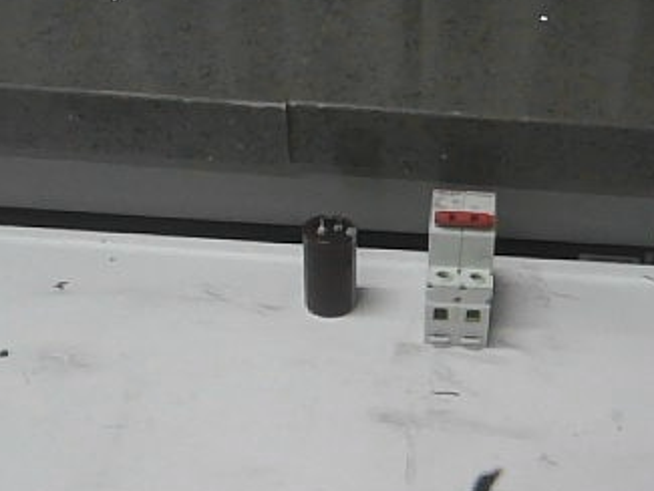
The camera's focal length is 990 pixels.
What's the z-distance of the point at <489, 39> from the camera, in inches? 25.9 inches
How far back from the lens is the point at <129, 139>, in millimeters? 602 millimeters
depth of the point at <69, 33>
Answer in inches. 26.2 inches
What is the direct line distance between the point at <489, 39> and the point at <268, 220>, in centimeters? 19.0 centimeters
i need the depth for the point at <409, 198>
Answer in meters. 0.606 meters
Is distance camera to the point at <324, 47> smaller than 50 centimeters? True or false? false
